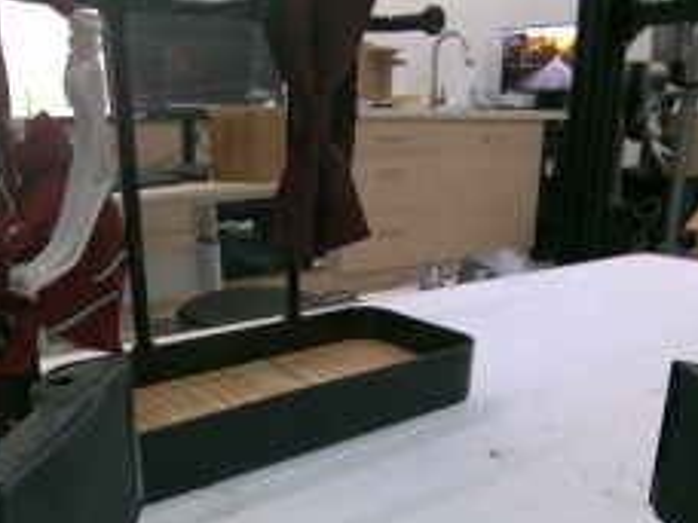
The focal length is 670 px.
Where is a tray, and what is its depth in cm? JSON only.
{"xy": [246, 374], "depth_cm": 35.8}
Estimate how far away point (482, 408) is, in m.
0.335
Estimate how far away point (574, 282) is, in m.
0.593
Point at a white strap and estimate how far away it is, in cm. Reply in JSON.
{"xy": [90, 185], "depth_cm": 26.8}
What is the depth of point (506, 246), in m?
3.550
